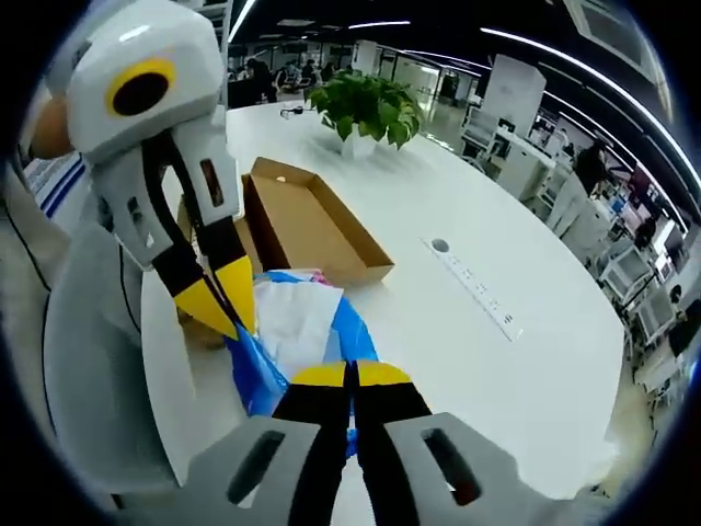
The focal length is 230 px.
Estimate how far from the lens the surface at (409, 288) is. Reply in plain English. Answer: Maybe 38.3 centimeters.
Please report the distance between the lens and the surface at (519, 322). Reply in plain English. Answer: The depth is 35.3 centimeters.
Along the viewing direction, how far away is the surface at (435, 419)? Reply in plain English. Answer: That's 5.4 centimeters.
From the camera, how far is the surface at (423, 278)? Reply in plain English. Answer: Its depth is about 40.1 centimeters.
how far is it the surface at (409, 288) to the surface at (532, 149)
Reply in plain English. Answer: approx 329.3 centimeters
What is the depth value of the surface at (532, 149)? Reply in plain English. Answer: Roughly 212.4 centimeters from the viewpoint.
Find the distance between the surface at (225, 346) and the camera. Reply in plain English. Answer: I'd estimate 27.3 centimeters.
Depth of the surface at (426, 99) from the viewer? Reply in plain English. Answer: I'd say 459.7 centimeters.
